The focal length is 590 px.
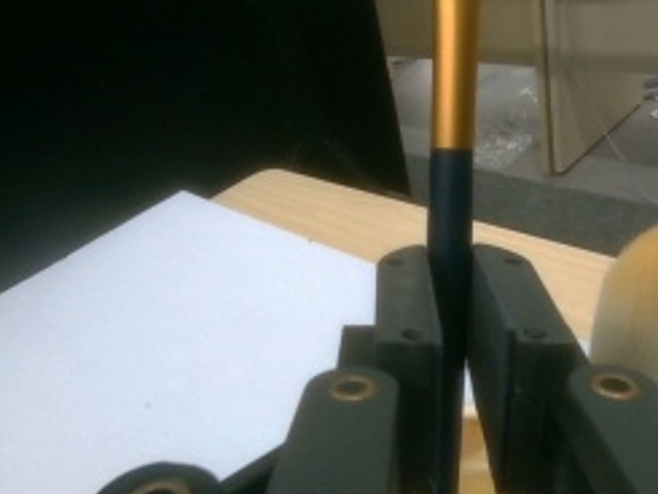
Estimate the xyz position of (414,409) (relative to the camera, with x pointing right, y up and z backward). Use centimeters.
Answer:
(1.1, -2.0, -7.2)

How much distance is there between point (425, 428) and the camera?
0.072 metres

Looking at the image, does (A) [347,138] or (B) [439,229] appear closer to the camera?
(B) [439,229]

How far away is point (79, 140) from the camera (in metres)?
0.938

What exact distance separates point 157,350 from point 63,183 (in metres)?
0.628

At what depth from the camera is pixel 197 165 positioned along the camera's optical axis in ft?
3.771

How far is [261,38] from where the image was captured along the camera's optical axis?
1.257m

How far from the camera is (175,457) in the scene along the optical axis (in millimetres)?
309

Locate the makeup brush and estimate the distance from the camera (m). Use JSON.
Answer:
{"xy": [449, 202], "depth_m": 0.086}

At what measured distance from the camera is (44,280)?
0.505 m

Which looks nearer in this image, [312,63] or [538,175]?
[312,63]

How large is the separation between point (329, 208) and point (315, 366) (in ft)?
0.745

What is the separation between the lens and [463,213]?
0.086 m

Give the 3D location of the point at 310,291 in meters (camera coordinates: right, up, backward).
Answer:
(-0.012, -0.030, -0.400)

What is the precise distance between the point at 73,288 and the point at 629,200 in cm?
153.5

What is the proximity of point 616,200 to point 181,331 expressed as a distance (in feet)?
5.001

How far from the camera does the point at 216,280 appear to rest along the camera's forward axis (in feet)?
1.452

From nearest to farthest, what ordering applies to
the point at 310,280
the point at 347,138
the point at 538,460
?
the point at 538,460
the point at 310,280
the point at 347,138
